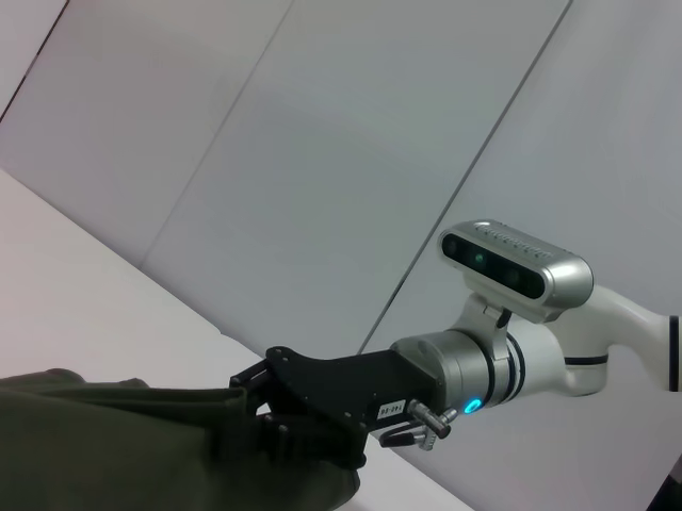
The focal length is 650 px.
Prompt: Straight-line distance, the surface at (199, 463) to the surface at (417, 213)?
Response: 62.2 centimeters

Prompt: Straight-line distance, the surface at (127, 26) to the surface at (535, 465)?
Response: 93.7 centimeters

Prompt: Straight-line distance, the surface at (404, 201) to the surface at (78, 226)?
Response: 57.6 centimeters

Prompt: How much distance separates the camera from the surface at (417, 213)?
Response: 91.5 centimeters

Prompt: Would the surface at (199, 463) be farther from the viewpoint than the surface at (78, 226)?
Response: no

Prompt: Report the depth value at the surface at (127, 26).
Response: 111.1 centimeters

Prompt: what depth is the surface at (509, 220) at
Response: 87.2 centimeters

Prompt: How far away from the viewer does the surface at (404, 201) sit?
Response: 92.3 centimeters

